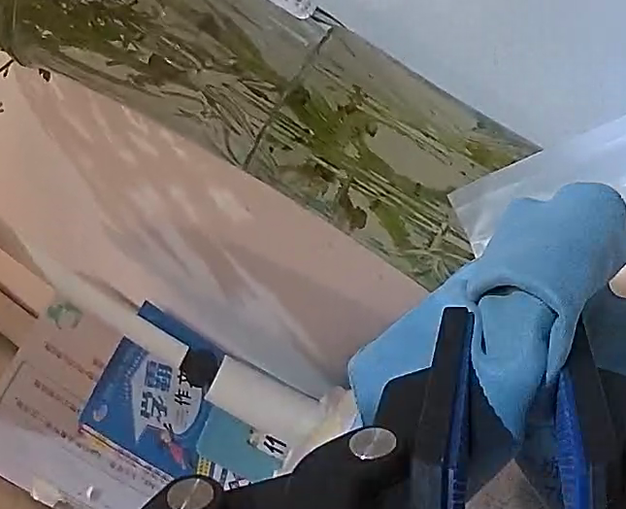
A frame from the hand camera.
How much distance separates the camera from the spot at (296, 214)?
41.1 cm
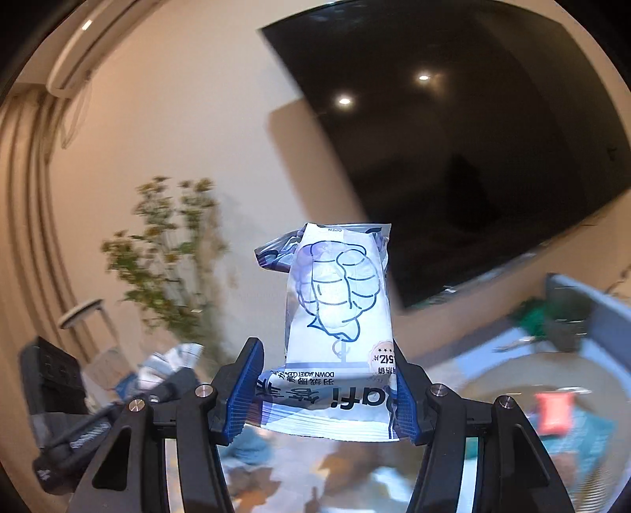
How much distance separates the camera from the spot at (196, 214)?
41.0 cm
